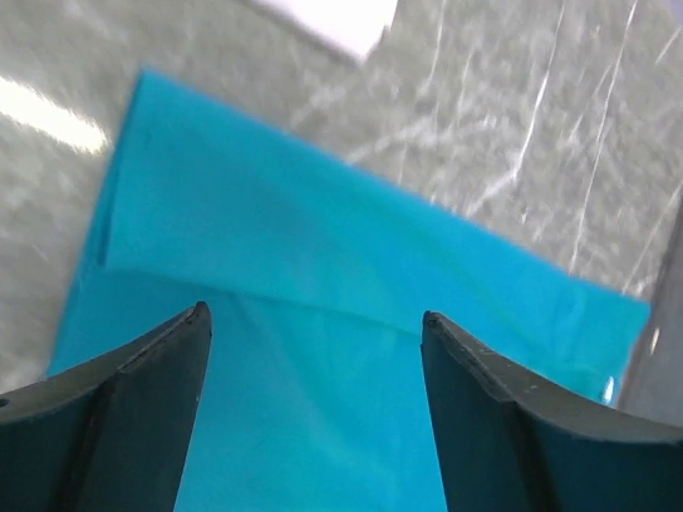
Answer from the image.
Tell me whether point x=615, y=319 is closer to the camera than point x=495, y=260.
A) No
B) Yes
A)
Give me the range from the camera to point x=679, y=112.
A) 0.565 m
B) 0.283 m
A)
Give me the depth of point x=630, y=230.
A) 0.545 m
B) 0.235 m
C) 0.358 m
A)
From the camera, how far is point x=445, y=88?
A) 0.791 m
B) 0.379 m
B)
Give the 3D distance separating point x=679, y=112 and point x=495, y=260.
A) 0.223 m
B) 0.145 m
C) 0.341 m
C)
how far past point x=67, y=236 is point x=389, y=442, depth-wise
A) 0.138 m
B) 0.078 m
A)
